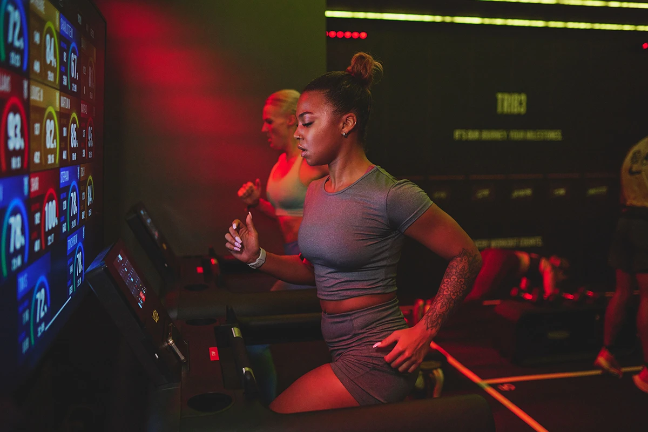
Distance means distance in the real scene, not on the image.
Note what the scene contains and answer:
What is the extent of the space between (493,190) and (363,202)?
3.57 m

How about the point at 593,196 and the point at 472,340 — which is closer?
the point at 472,340

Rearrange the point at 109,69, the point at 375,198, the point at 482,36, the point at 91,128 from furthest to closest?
the point at 482,36 > the point at 109,69 > the point at 91,128 > the point at 375,198

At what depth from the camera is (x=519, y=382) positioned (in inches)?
126

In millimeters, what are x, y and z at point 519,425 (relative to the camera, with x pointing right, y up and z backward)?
(960, -1031, -2652)

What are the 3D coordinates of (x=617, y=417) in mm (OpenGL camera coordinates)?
(1497, -1026, -2752)

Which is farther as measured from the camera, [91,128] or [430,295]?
[430,295]

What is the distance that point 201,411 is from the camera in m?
1.21

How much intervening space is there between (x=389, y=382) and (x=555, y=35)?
435 cm

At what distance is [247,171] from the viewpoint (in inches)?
148

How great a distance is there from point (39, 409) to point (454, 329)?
314 centimetres

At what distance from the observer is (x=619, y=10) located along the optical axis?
16.0 feet

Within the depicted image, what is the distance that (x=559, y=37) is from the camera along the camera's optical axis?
15.8 feet

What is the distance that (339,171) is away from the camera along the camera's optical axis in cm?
162

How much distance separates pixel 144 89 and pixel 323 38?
1.26 metres

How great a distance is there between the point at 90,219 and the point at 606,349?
3047 mm

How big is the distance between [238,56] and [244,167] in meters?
0.75

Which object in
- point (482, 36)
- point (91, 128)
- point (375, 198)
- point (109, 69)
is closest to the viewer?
point (375, 198)

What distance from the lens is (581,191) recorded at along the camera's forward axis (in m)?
5.00

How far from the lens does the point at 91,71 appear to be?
6.88 ft

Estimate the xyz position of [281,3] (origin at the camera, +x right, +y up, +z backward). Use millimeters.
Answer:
(-292, 1444, -3666)

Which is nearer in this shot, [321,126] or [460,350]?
[321,126]

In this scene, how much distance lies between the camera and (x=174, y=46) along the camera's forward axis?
3551 mm
